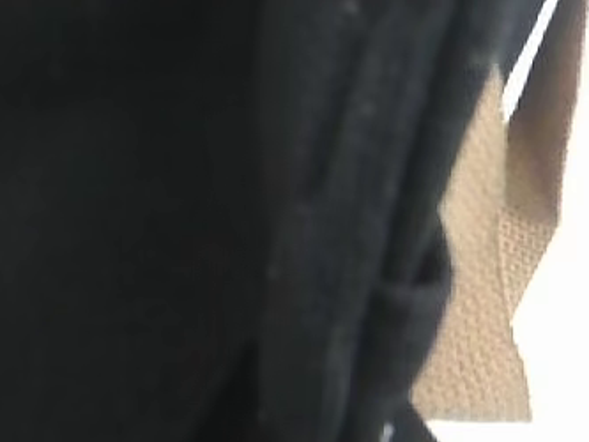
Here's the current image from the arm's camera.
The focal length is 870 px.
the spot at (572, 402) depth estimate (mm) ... 219
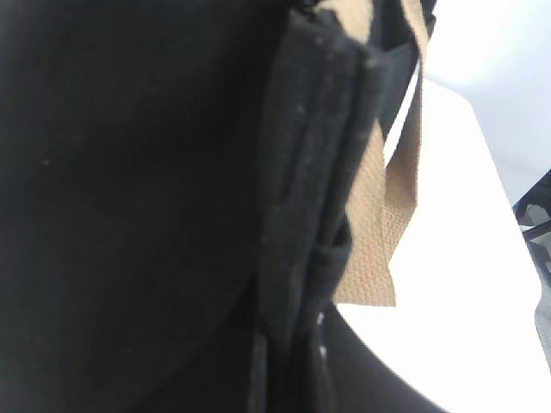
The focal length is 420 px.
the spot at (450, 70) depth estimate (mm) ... 439
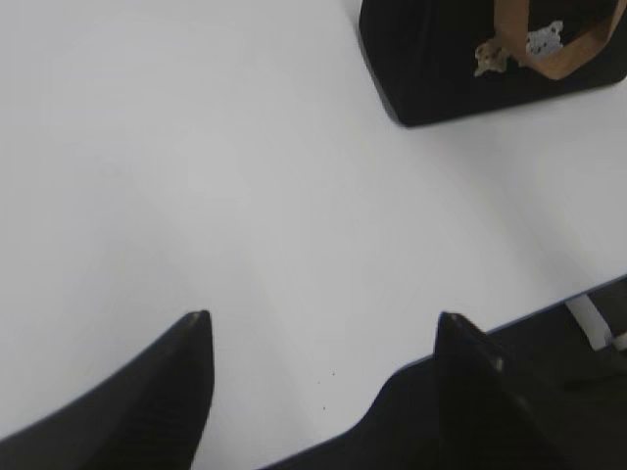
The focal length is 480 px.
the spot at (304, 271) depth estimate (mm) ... 346
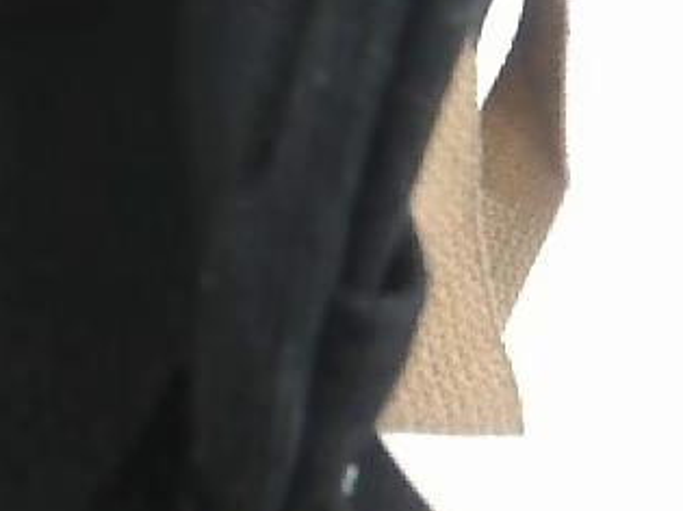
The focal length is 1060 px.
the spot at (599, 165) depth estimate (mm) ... 294
